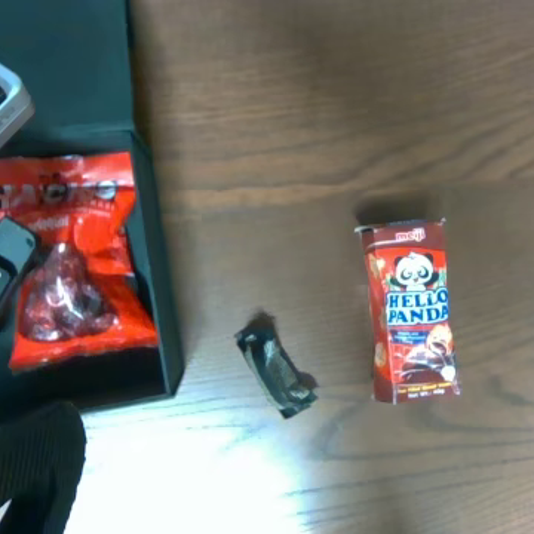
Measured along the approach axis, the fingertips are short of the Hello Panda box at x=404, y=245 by 27.8 centimeters.
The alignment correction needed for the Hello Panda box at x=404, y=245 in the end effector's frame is 6.7 centimeters to the right and 7.2 centimeters down.
